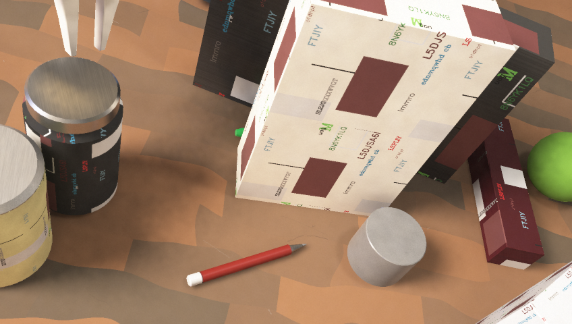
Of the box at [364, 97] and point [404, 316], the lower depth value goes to the box at [364, 97].
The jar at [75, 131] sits 14.6 in from the camera.
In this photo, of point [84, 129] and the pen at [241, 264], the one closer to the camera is point [84, 129].
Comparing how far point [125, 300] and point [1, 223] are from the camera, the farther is point [125, 300].
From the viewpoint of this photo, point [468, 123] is 20.9 in away.
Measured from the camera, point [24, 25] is 22.3 in away.
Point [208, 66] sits 21.9 in from the camera.
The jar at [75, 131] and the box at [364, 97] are 8.1 in apart.
